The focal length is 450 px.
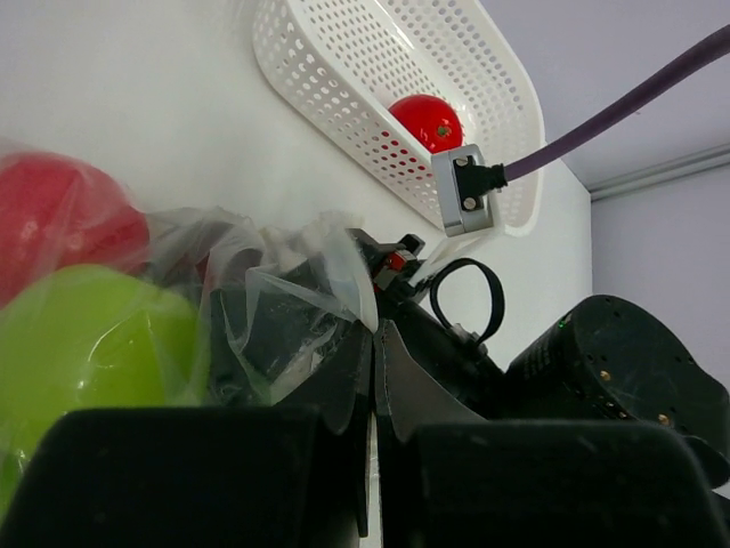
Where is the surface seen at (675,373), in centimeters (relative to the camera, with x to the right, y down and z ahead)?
(10.6, 3.4, 15.3)

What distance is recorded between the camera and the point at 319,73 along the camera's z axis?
1.061ft

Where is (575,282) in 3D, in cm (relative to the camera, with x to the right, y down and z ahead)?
(34.3, 1.3, 74.4)

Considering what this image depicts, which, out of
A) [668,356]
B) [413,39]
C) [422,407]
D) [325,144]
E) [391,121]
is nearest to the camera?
[422,407]

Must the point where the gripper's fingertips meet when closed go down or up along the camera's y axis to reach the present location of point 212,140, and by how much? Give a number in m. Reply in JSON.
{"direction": "up", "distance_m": 0.117}

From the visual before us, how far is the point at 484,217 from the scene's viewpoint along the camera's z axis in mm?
201

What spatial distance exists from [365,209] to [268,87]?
13.5 centimetres

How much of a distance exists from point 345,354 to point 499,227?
0.12m

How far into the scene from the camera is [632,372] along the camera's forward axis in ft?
0.49

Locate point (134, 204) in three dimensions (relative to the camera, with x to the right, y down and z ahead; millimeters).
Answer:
(-148, -44, 276)

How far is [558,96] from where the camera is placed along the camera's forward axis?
0.70 metres

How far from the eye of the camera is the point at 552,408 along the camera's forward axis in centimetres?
16.4

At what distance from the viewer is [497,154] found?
552mm

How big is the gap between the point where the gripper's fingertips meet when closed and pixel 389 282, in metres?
0.05

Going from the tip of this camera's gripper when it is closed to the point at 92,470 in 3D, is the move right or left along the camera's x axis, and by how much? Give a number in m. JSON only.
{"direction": "left", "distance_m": 0.021}

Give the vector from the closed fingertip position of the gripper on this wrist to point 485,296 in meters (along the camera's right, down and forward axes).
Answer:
(0.139, 0.007, 0.394)

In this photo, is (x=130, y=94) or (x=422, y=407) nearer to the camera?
(x=422, y=407)

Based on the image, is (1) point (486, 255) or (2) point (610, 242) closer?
(1) point (486, 255)

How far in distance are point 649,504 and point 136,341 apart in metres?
0.20

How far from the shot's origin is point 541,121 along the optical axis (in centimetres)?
53.4

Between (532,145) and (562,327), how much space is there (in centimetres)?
42.3

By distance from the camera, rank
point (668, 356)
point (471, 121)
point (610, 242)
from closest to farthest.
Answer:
point (668, 356)
point (471, 121)
point (610, 242)

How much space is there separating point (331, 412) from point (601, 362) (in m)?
0.11

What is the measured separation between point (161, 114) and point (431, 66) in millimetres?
347

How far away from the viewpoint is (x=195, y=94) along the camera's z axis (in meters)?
0.32

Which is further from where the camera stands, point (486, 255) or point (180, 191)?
point (486, 255)

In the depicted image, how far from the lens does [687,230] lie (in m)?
0.75
